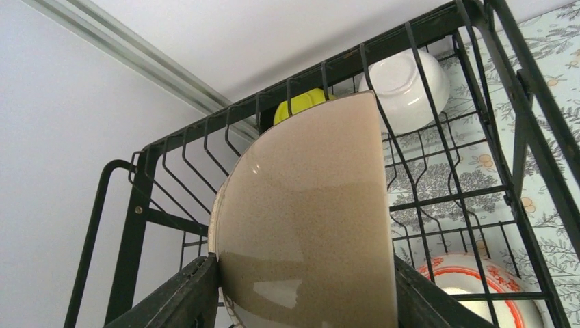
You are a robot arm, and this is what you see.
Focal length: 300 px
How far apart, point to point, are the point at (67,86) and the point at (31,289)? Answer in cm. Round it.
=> Roughly 20 cm
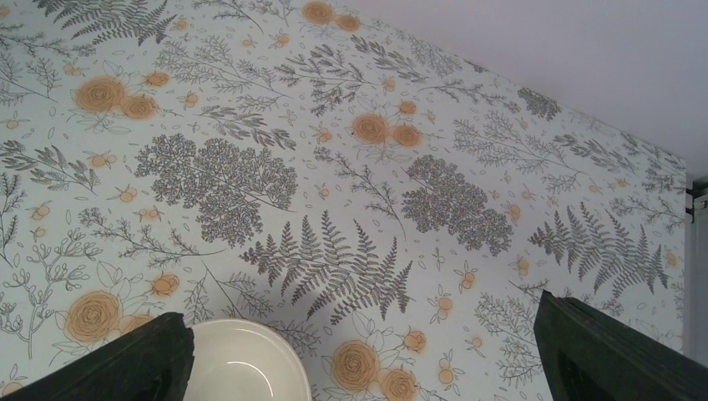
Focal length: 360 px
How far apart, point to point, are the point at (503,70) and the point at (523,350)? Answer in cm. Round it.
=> Roughly 33 cm
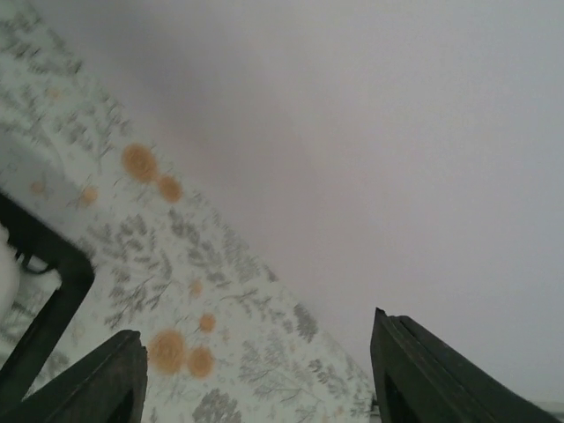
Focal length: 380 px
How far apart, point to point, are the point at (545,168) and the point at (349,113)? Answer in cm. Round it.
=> Roughly 14 cm
